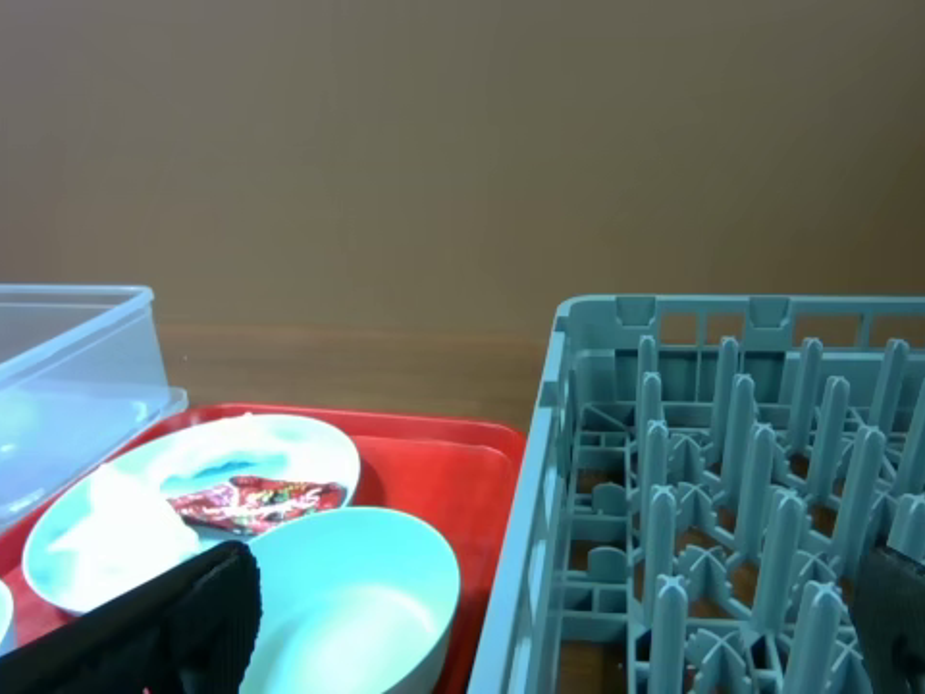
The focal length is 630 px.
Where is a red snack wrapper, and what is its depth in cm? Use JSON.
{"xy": [245, 504], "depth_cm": 39.1}
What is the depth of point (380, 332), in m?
0.67
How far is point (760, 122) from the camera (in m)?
0.53
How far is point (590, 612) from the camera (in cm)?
32.3
